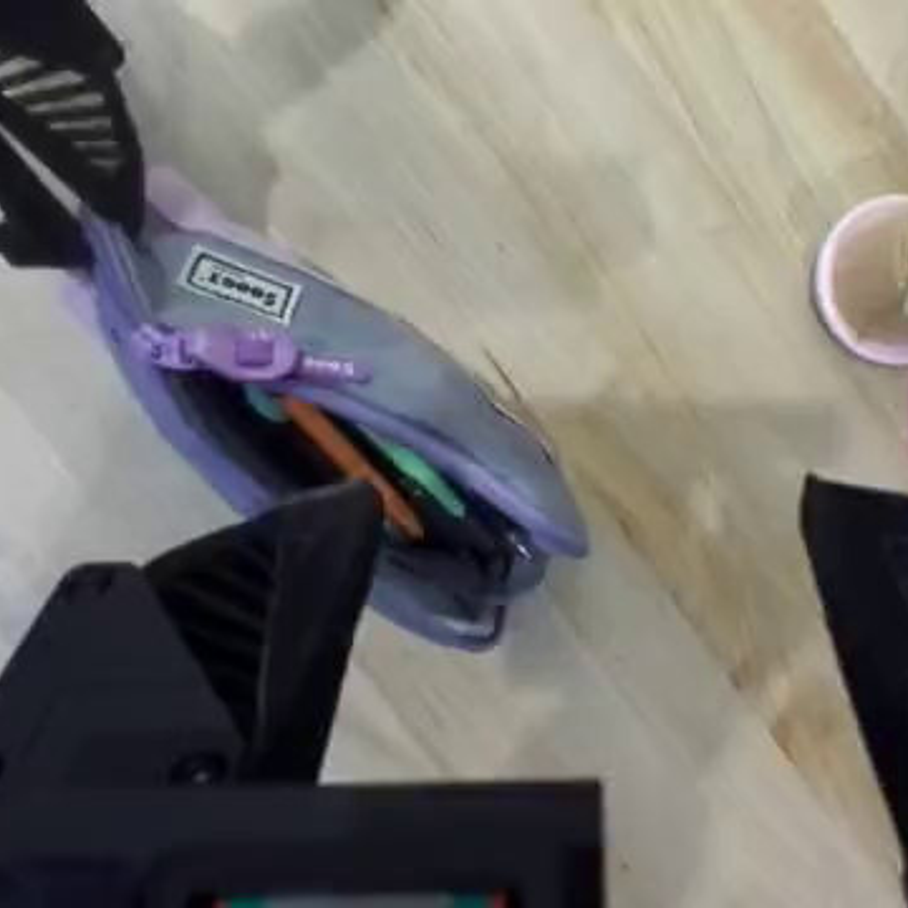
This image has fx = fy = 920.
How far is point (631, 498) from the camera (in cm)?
43.8
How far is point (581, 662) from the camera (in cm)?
43.7
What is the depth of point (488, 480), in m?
0.35
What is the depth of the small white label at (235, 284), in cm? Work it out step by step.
True size ≈ 3.9 cm
Edge pixels: (188, 265), (293, 307)
Size in pixels = √((293 - 188)² + (307 - 265)²) = 113 px
Depth = focal length · true size / size in pixels = 920 · 3.9 / 113 = 31.8 cm
